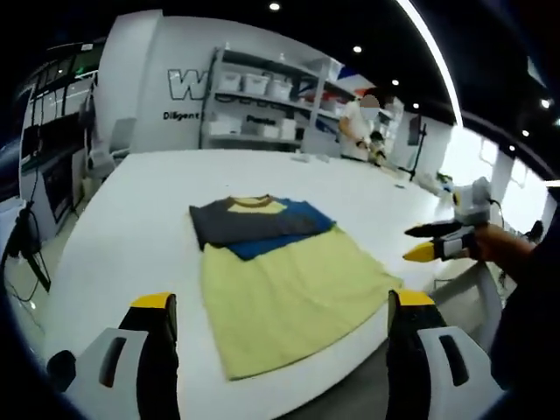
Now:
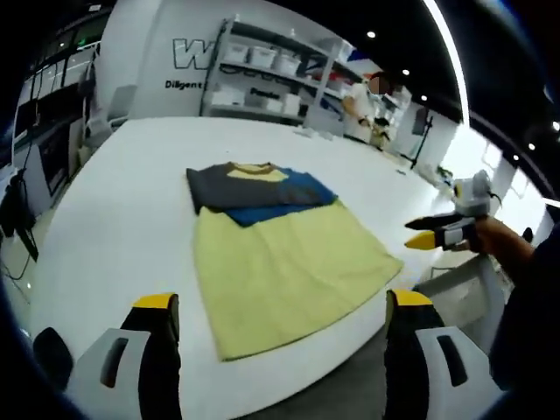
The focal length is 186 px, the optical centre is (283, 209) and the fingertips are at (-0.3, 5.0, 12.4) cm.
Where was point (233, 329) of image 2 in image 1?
[238, 353]
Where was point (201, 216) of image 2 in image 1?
[206, 253]
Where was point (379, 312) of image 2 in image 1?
[378, 331]
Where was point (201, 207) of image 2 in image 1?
[205, 244]
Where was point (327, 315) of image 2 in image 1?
[327, 336]
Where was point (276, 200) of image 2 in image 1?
[275, 232]
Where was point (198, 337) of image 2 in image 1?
[205, 359]
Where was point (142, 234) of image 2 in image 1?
[151, 270]
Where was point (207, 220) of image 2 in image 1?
[212, 256]
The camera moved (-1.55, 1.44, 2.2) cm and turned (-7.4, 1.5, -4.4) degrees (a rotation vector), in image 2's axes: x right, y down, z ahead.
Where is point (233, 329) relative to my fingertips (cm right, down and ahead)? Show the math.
In image 1: (238, 353)
Lens distortion: too large to triangulate
Depth by eye ≈ 16.5 cm
Right of the camera ≈ -5.4 cm
Down from the camera ≈ 13.1 cm
Offset = (right, down, depth) − fingertips = (-5.4, 13.1, 16.5) − (-0.3, 5.0, 12.4) = (-5.1, 8.1, 4.1) cm
If I closed now, would that point be between the fingertips? no
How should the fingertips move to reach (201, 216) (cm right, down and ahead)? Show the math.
In image 1: (206, 253)
Lens distortion: small
Corrected for the turn = (206, 253) rotated by (7.4, -1.5, 4.4) degrees = (200, 223)
Shift in y = 223 − 216 = 7 px, too small to triangulate
Depth by eye ≈ 28.1 cm
Right of the camera ≈ -13.3 cm
Down from the camera ≈ 1.2 cm
Offset = (right, down, depth) − fingertips = (-13.3, 1.2, 28.1) − (-0.3, 5.0, 12.4) = (-13.0, -3.8, 15.7) cm
If I closed now, would that point be between the fingertips? no
